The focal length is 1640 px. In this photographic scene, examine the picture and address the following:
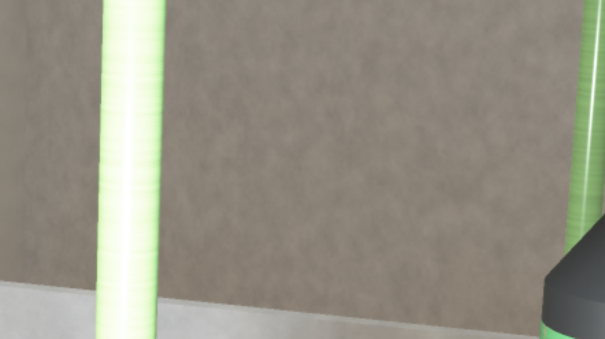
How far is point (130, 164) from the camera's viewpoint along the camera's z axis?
17.52 inches

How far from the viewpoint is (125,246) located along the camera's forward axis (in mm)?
448

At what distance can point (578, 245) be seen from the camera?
56.1cm

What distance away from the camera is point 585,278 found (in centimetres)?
54.4

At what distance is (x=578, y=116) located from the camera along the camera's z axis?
0.788 metres

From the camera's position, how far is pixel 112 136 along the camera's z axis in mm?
445
